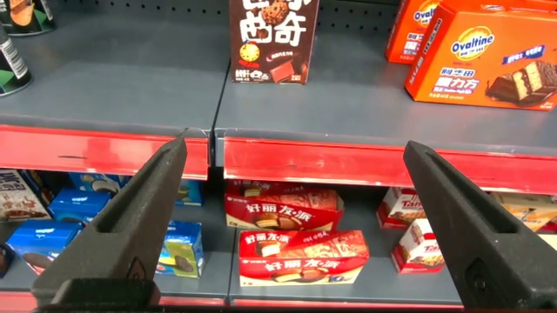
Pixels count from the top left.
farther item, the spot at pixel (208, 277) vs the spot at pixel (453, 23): spot at pixel (208, 277)
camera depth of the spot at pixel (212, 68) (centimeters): 33.1
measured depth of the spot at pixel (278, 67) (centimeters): 29.7
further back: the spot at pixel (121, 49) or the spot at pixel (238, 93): spot at pixel (121, 49)
